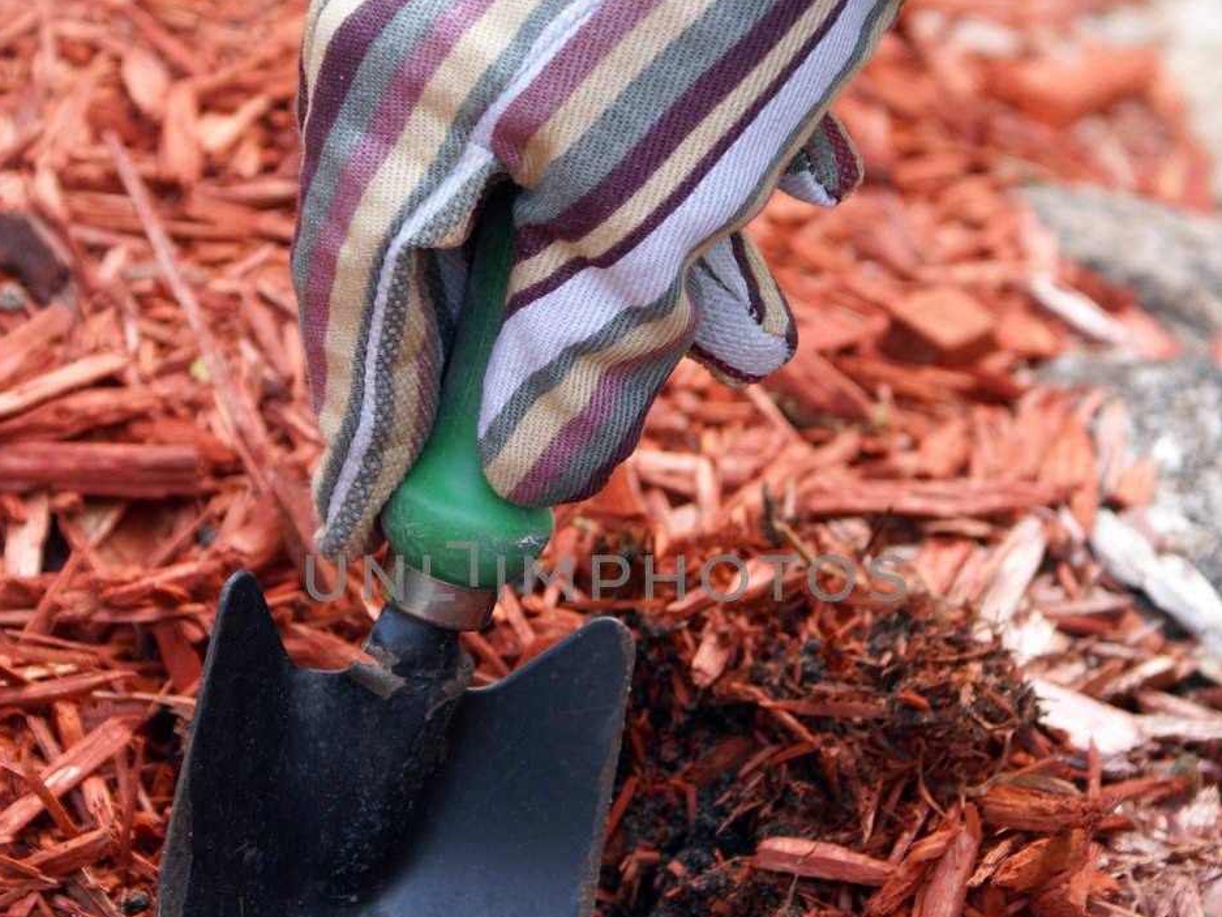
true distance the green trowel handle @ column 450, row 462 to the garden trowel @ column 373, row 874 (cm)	9.9
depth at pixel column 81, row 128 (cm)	64.4
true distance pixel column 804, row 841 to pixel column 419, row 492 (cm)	11.5
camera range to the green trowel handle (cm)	45.7
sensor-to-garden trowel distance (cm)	51.4
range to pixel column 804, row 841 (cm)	51.9
